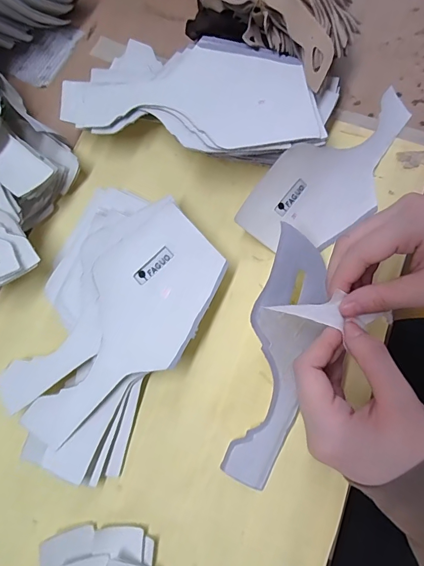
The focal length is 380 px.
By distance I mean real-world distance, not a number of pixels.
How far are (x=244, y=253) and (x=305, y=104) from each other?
0.136 meters

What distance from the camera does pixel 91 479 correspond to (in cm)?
29.9

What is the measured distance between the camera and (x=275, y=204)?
1.028ft

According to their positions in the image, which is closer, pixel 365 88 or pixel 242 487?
pixel 242 487

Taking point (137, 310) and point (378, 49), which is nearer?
point (137, 310)

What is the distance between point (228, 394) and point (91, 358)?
0.359 feet

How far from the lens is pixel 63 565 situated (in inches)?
11.42

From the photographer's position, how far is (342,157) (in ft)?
1.025

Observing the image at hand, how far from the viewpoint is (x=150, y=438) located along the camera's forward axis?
0.310 metres

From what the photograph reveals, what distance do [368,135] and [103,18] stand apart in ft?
0.942

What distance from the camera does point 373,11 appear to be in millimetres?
357

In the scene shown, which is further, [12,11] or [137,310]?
[12,11]

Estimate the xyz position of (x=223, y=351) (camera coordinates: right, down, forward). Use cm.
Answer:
(1.0, 5.5, 31.6)

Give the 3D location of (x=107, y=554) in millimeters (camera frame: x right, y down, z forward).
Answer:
(-73, 192, 294)

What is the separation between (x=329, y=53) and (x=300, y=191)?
0.363ft

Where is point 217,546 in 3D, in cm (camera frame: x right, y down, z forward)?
(0.6, 19.0, 29.2)

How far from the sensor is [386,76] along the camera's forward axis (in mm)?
343

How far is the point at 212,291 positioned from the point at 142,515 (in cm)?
17.4

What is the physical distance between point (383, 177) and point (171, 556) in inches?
13.71

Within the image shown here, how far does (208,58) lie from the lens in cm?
31.0

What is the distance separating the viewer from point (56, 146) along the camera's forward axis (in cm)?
34.3
